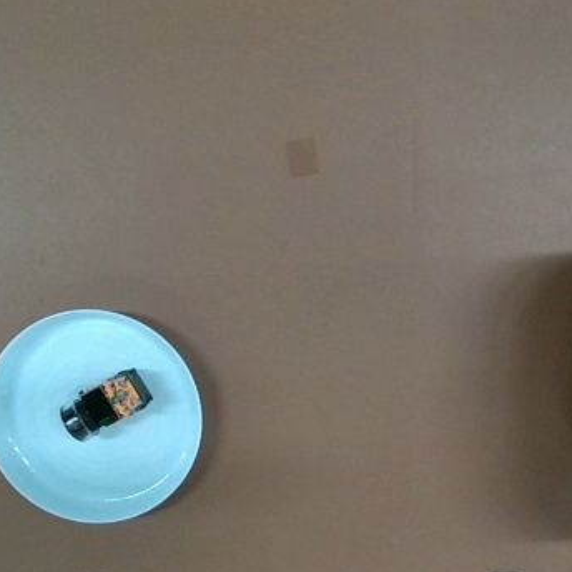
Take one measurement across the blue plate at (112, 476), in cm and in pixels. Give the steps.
True span ≈ 18.4 cm
Edges: (93, 311), (93, 522)
Span in the image = 522 − 311 = 211 px
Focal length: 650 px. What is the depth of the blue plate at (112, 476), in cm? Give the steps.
Depth = focal length × true span ÷ span in the image = 650 × 18.4 ÷ 211 = 56.7 cm
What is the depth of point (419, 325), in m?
0.55
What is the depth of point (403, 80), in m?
0.53
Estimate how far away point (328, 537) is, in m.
0.58
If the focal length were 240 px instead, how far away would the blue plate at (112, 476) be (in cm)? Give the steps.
Depth = focal length × true span ÷ span in the image = 240 × 18.4 ÷ 211 = 20.9 cm
